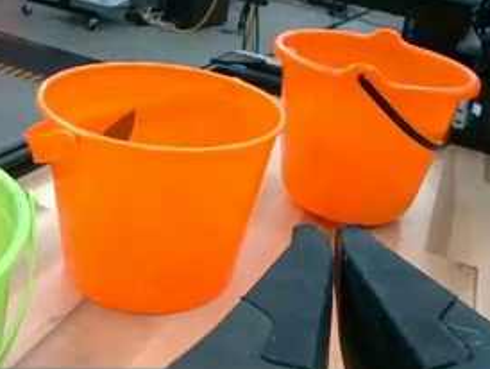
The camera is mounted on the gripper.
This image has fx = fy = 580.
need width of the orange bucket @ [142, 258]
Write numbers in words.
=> Five inches
